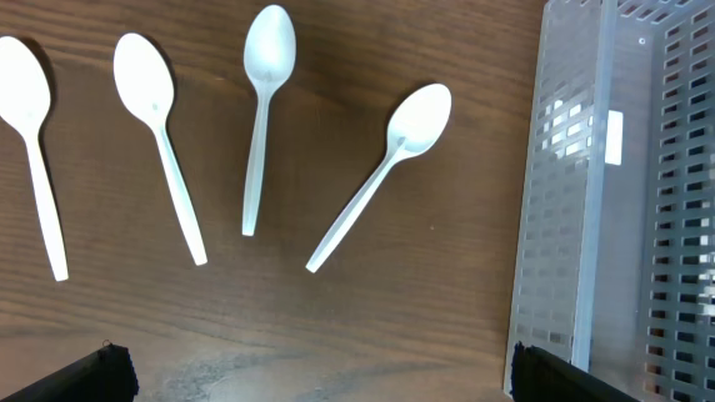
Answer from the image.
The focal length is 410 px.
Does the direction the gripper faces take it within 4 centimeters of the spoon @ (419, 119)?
No.

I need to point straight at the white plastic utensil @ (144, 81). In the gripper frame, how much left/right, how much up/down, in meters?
To center the white plastic utensil @ (144, 81) on the tool axis, the gripper moves 0.124 meters to the left and 0.038 meters up.

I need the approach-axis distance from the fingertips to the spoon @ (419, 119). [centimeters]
23.8 centimeters along the approach axis.

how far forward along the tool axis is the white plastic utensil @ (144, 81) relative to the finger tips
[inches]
The white plastic utensil @ (144, 81) is 9.2 inches ahead.

